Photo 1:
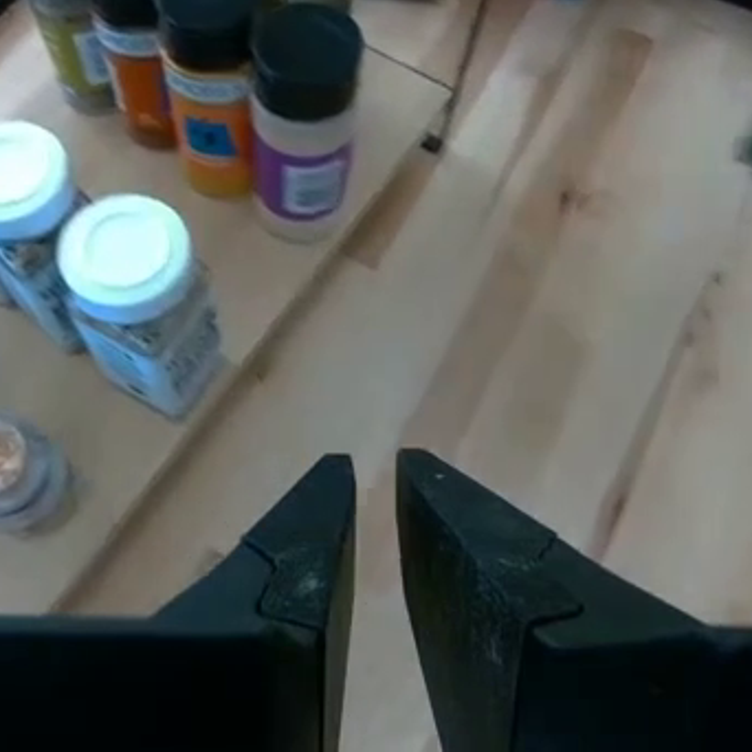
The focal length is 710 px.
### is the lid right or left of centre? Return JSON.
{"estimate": "left"}

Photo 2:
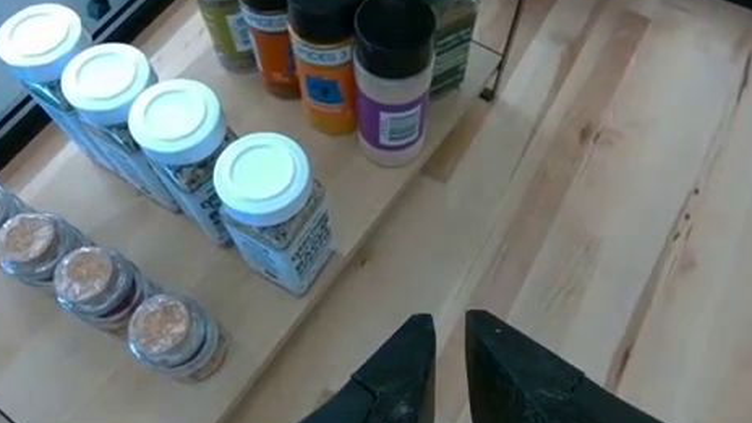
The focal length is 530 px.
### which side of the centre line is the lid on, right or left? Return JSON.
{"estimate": "left"}

